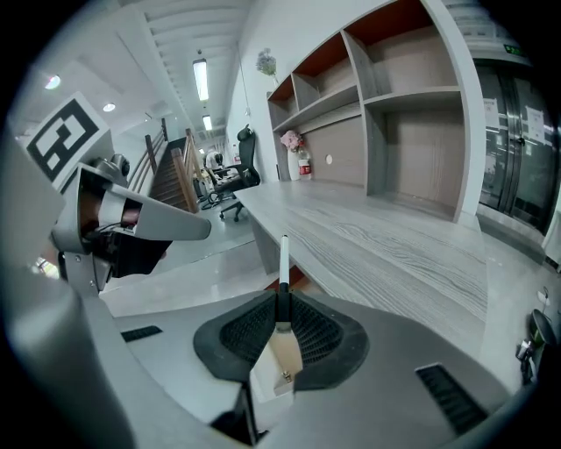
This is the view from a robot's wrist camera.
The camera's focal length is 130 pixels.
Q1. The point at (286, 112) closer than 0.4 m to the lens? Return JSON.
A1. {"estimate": false}

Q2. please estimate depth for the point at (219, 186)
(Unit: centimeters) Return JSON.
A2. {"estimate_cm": 149.0}

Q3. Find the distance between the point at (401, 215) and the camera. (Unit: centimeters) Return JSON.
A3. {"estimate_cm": 22.8}

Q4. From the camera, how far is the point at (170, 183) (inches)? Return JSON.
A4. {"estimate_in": 106.7}

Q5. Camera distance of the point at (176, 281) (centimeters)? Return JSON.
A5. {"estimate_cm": 94.0}

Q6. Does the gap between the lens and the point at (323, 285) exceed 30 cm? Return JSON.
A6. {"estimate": false}

